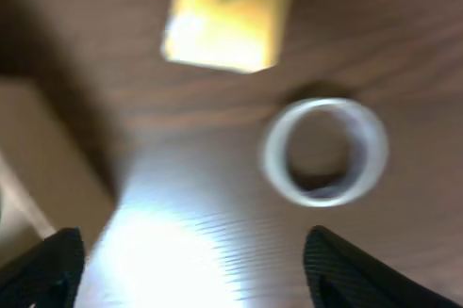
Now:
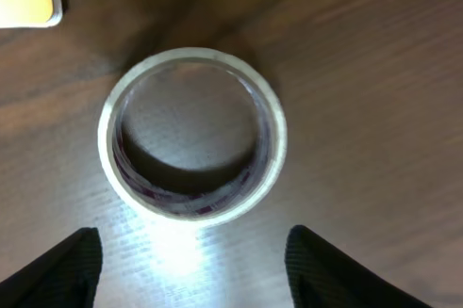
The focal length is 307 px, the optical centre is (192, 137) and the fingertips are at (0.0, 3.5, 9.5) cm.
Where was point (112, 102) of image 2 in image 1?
[284, 126]
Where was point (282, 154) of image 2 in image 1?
[381, 170]
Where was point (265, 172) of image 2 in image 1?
[357, 181]
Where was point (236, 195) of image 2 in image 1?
[336, 191]
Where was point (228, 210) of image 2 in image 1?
[332, 198]
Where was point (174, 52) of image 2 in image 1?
[323, 100]
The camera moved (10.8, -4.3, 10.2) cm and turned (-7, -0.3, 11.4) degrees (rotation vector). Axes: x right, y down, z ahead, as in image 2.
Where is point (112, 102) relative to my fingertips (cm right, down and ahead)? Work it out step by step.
In image 1: (284, 126)
Lens distortion: small
With the camera's turn undone = (284, 126) rotated by (7, 0.3, -11.4) degrees = (279, 70)
Shift in x = 279 − 112 = 167 px
Pixels from centre = 279 − 192 = 87 px
Depth = (focal length × move right − pixels from centre × move ahead) ÷ shift = (307 × 10.8 − 87 × 10.2) ÷ 167 = (3315.6 − 887.4) ÷ 167 = 2428.2 ÷ 167 = 14.5 cm
Right of the camera = (x − centre x) × depth ÷ focal length = (112 − 192) × 14.5 ÷ 307 = -3.8 cm
Down from the camera = (y − centre y) × depth ÷ focal length = (102 − 137) × 14.5 ÷ 307 = -1.7 cm
Offset = (right, down, depth) − fingertips = (-3.8, -1.7, 14.5) − (0.0, 3.5, 9.5) = (-3.8, -5.2, 5.0) cm
If I closed now, would that point be between the fingertips? no
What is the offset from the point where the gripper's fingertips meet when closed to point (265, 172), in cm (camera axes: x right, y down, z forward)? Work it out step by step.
In image 1: (357, 181)
Lens distortion: small
With the camera's turn undone = (357, 181) rotated by (7, 0.3, -11.4) degrees = (360, 110)
Shift in x = 360 − 265 = 95 px
Pixels from centre = 360 − 192 = 168 px
Depth = (focal length × move right − pixels from centre × move ahead) ÷ shift = (307 × 10.8 − 168 × 10.2) ÷ 95 = (3315.6 − 1713.6) ÷ 95 = 1602 ÷ 95 = 16.9 cm
Right of the camera = (x − centre x) × depth ÷ focal length = (265 − 192) × 16.9 ÷ 307 = 4.0 cm
Down from the camera = (y − centre y) × depth ÷ focal length = (172 − 137) × 16.9 ÷ 307 = 1.9 cm
Offset = (right, down, depth) − fingertips = (4.0, 1.9, 16.9) − (0.0, 3.5, 9.5) = (4.0, -1.6, 7.4) cm
If I closed now, would that point be between the fingertips? no
